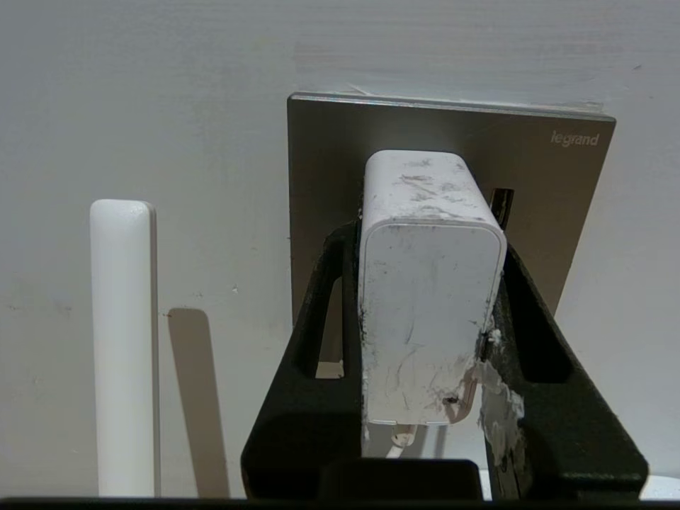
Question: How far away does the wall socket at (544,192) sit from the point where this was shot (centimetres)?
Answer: 13.9 centimetres.

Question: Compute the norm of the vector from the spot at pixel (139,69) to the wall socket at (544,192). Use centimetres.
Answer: 12.7 centimetres.

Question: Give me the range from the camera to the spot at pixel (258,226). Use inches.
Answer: 6.3 inches.

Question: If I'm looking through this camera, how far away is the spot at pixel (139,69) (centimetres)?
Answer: 14.1 centimetres.

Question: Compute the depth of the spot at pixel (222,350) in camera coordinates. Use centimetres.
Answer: 18.6 centimetres.

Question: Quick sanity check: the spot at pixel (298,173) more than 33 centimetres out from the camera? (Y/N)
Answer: N.

